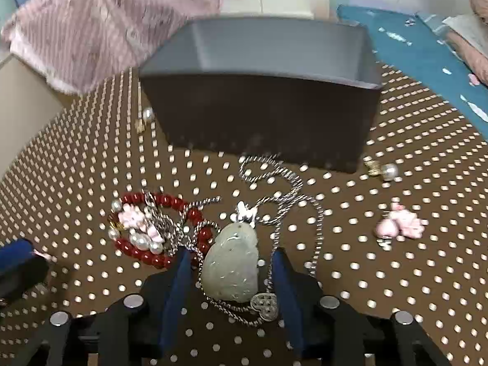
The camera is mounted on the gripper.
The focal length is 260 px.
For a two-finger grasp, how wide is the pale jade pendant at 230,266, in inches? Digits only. 1.1
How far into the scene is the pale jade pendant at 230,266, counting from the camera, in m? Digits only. 0.125
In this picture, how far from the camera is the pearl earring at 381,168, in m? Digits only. 0.149
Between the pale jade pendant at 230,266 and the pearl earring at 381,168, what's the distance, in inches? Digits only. 4.6
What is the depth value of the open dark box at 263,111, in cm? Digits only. 13.6
